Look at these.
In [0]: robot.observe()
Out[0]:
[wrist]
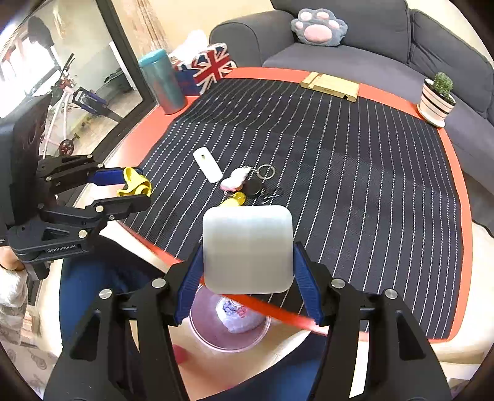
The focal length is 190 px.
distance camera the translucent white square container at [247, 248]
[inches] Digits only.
4.4
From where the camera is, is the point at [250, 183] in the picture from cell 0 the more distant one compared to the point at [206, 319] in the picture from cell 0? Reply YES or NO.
NO
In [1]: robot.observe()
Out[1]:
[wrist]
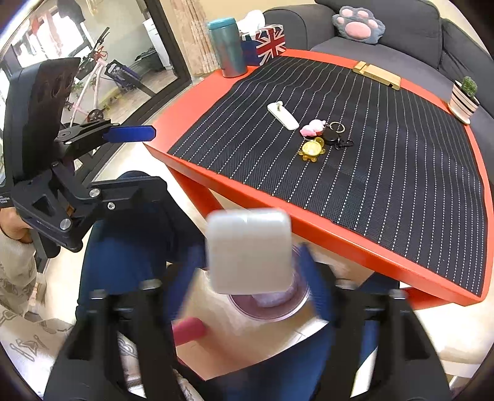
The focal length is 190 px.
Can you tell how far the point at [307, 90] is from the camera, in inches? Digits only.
11.9
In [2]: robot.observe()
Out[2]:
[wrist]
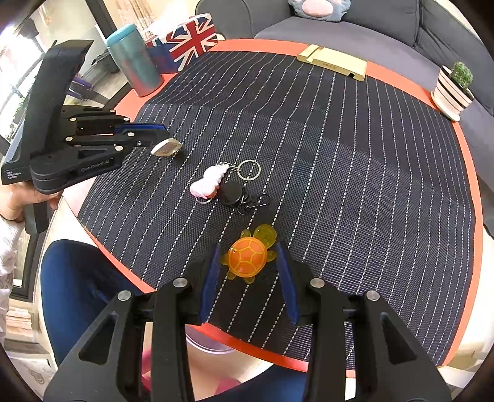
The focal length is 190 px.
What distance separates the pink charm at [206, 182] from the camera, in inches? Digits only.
6.9
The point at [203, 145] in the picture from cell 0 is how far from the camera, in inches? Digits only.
12.0
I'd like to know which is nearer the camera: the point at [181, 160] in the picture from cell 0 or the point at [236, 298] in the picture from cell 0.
point at [236, 298] in the picture from cell 0
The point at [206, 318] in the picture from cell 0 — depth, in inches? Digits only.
19.1
